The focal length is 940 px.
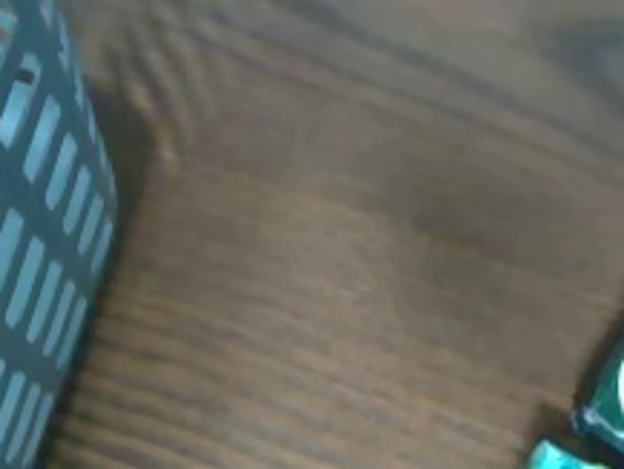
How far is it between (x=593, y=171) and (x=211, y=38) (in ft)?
0.60

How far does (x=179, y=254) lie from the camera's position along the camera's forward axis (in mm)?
413

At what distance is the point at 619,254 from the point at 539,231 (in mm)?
37

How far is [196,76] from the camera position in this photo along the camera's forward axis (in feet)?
1.45

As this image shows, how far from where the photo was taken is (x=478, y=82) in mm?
433

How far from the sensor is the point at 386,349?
39.3cm

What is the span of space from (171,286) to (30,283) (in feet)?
0.35

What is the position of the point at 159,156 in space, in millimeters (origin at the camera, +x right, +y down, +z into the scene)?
(-64, -32, 429)

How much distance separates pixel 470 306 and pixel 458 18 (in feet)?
0.46

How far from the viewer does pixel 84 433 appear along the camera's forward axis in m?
0.39

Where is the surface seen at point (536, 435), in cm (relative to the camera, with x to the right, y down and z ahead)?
(9.3, 8.4, 37.6)

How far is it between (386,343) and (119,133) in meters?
0.15

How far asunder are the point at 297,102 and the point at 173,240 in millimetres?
83

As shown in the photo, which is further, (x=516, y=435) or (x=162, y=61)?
(x=162, y=61)

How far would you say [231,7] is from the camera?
0.45 metres

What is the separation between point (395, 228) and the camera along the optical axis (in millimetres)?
411

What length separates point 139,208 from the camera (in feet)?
1.38

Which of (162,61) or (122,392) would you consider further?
(162,61)

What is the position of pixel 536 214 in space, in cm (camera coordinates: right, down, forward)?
(10.0, -0.9, 41.0)

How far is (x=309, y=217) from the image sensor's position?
41.5 centimetres

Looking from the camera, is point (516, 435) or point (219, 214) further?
point (219, 214)
